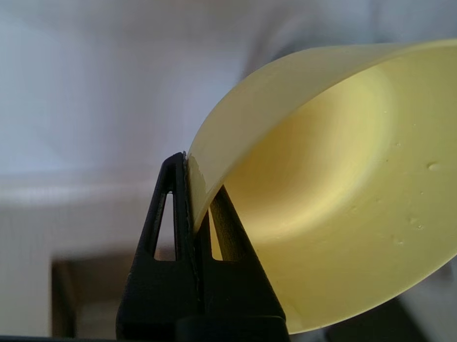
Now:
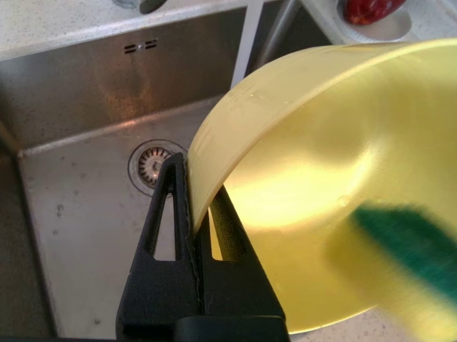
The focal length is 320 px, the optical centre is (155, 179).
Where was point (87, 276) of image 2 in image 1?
out of view
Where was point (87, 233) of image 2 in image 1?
out of view
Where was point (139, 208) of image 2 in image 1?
out of view
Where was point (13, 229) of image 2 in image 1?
out of view
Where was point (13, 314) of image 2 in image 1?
out of view
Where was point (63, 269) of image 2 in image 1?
out of view
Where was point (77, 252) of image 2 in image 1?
out of view
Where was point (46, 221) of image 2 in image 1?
out of view
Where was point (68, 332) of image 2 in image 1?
out of view
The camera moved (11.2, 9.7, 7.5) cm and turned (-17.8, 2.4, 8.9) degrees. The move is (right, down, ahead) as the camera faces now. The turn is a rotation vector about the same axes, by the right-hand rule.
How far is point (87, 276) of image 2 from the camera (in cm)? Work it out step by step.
In image 1: out of view, so can't triangulate
Depth by eye ≈ 48.9 cm
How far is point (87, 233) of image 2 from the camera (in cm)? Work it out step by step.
In image 1: out of view, so can't triangulate
Depth by eye ≈ 51.4 cm
